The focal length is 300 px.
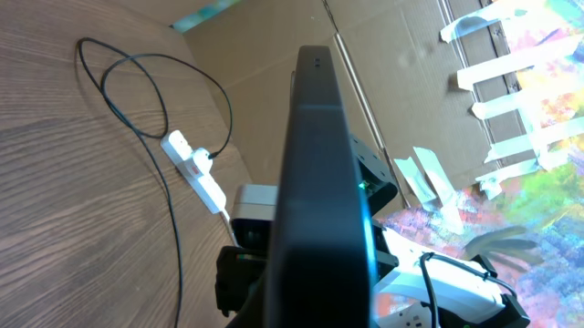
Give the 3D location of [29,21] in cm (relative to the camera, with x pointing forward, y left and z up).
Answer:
(42.4, 37.9, 20.7)

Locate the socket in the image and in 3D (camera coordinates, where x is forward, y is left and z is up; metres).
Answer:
(194, 168), at (0.613, 0.203, -0.007)

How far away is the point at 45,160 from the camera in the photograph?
1.193 feet

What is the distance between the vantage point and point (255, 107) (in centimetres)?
97.1

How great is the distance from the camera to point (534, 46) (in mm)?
838

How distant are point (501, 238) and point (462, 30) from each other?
2.220ft

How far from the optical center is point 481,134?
2.963 ft

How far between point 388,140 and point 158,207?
696 mm

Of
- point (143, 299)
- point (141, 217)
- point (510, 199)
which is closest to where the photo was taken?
point (143, 299)

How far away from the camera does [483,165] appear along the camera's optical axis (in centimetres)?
92.4

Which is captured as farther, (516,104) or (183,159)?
(516,104)

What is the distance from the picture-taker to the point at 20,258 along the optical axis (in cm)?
30.1

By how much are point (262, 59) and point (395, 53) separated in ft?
1.325

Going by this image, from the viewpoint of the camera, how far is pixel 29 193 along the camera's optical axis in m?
0.332

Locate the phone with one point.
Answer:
(318,182)

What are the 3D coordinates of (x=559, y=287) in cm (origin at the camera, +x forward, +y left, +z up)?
(98.1, -89.2, -41.1)

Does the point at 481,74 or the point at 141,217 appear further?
the point at 481,74

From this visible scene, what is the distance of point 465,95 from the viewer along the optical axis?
88.1 cm

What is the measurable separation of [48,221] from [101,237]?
6.9cm
